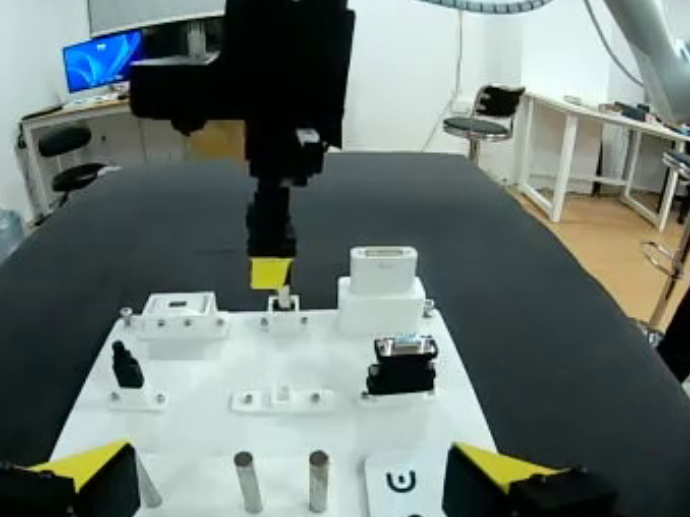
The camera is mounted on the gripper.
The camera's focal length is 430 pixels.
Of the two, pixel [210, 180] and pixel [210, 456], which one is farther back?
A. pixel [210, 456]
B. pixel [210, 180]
B
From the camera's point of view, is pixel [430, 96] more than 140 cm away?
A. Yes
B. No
A
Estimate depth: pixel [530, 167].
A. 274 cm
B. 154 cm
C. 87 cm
A
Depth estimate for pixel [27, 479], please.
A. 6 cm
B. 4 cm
A
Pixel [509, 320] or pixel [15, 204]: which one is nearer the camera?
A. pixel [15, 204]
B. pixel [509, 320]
B
